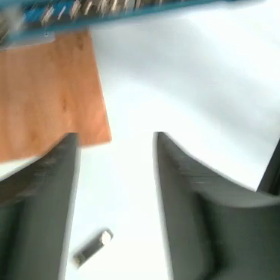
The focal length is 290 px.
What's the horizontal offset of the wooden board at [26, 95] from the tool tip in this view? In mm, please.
135 mm to the left
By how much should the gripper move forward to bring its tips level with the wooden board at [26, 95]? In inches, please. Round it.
8 in
